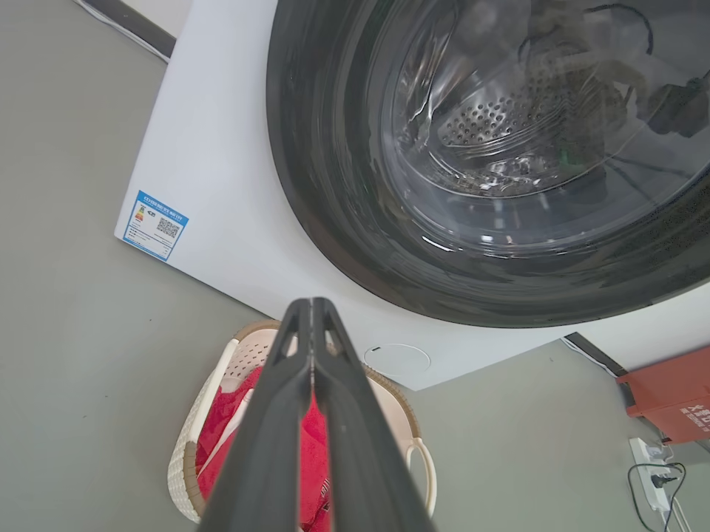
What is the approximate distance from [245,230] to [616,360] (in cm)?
147.9

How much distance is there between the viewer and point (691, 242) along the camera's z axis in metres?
0.385

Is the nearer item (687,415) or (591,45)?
(591,45)

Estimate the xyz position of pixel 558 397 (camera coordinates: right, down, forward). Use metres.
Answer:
(0.578, 0.377, 1.096)

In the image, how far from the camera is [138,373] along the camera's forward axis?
46.2cm

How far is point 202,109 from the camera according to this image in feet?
1.179

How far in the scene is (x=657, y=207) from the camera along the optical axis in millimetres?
388

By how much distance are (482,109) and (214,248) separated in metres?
0.381

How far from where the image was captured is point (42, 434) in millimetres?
361

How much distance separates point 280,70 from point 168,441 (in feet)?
1.488

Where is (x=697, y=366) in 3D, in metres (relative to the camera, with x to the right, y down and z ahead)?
(1.136, 0.333, 1.284)

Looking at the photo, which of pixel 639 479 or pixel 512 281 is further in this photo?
pixel 639 479

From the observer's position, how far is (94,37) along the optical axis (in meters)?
0.739

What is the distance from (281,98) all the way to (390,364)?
0.508 metres

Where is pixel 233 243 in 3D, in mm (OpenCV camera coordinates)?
(-171, -31, 497)

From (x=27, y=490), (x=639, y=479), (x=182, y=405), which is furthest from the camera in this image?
(x=639, y=479)

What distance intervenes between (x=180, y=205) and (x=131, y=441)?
0.301 metres

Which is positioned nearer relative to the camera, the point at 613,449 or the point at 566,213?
the point at 566,213

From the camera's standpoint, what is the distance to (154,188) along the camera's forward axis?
0.441m

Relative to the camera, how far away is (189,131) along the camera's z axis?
37.8 cm

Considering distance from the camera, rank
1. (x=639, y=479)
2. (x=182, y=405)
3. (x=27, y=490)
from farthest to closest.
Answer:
(x=639, y=479), (x=182, y=405), (x=27, y=490)

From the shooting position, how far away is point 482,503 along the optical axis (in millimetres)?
721

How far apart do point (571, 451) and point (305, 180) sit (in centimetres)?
103.8
